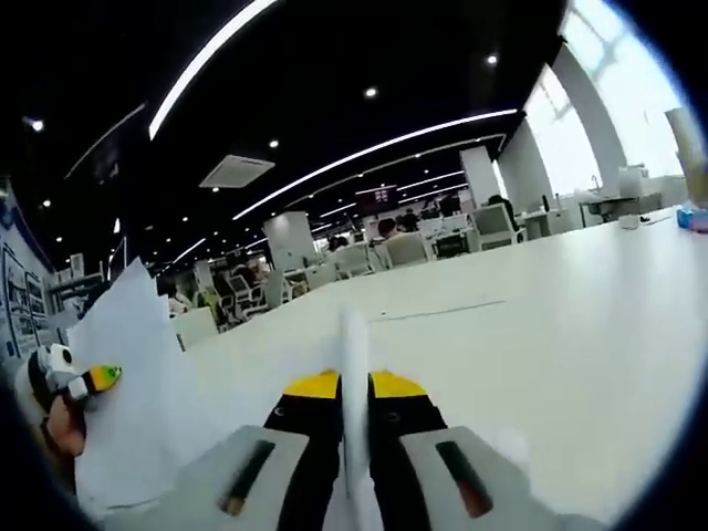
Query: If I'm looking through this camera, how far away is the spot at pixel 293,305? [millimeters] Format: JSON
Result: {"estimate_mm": 825}
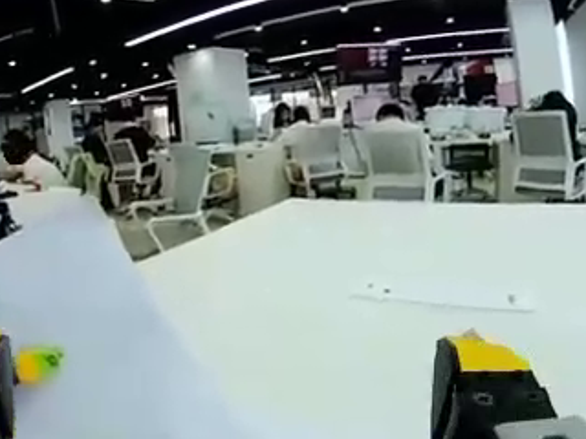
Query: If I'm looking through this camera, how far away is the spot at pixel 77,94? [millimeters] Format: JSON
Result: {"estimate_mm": 4368}
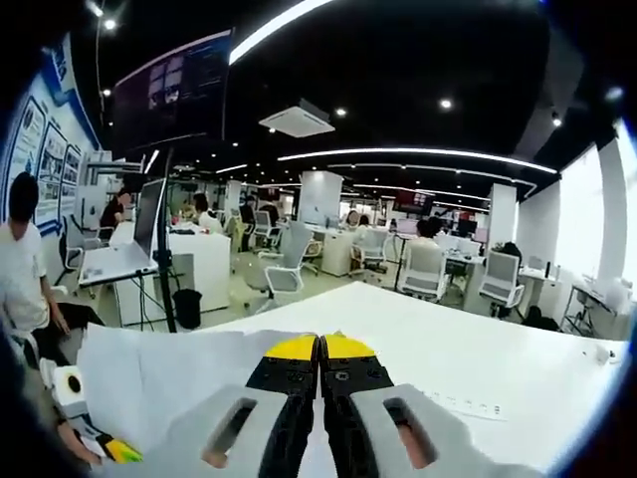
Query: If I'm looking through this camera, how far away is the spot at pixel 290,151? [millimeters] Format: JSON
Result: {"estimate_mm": 4593}
